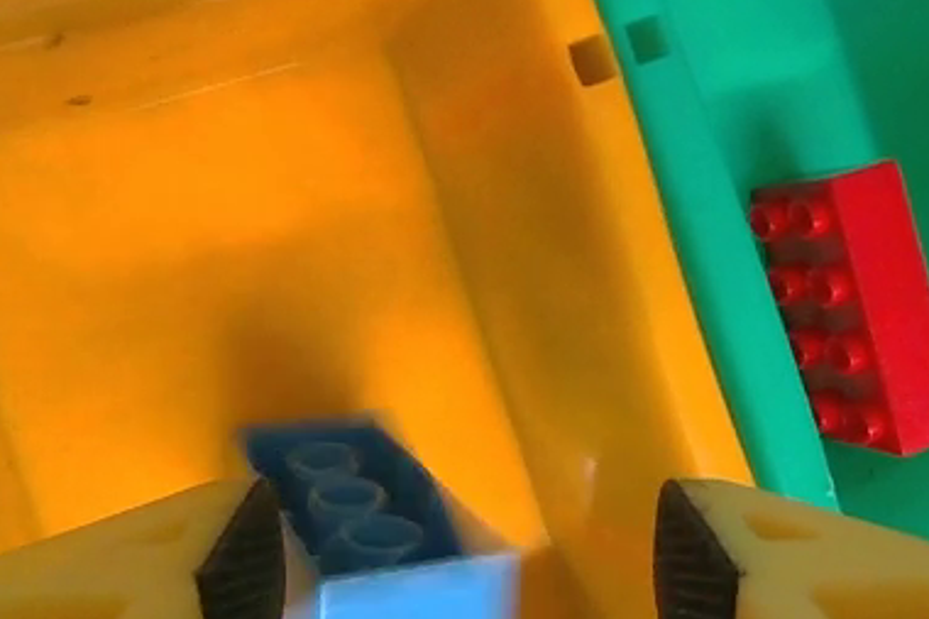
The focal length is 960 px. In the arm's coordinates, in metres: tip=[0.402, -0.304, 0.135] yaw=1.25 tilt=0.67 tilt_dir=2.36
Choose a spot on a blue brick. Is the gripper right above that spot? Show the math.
Blue brick: pixel (358, 505)
Going straight down, the gripper lands at: (306, 425)
Error right in the picture: about 0.003 m
Error up in the picture: about -0.009 m
Picture right, in the arm's axes = (cos(yaw), sin(yaw)) = (cos(1.25), sin(1.25)) = (0.315, 0.949)
Picture up, in the arm's axes = (-sin(yaw), cos(yaw)) = (-0.949, 0.315)
Move = error right * picture right + error up * picture up = 0.003 * (0.315, 0.949) + (-0.009) * (-0.949, 0.315) = (0.009, 0.000) m
Goal = tip + move = (0.402, -0.304) + (0.009, 0.000) = (0.411, -0.304) m
Distance to move = sqrt(0.009^2 + 0.000^2) = 0.009 m
Lined up (within 0.02 m)? 0.009 < 0.02, so yes
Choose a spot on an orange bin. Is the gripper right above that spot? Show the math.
Orange bin: pixel (150, 52)
Going straight down, the gripper lands at: (306, 425)
Error right in the picture: about -0.031 m
Error up in the picture: about 0.064 m
Picture right, in the arm's axes = (cos(yaw), sin(yaw)) = (cos(1.25), sin(1.25)) = (0.315, 0.949)
Picture up, in the arm's axes = (-sin(yaw), cos(yaw)) = (-0.949, 0.315)
Move = error right * picture right + error up * picture up = -0.031 * (0.315, 0.949) + 0.064 * (-0.949, 0.315) = (-0.071, -0.009) m
Goal = tip + move = (0.402, -0.304) + (-0.071, -0.009) = (0.331, -0.313) m
Distance to move = sqrt((-0.071)^2 + (-0.009)^2) = 0.072 m
Lined up (within 0.02 m)? 0.072 >= 0.02, so no
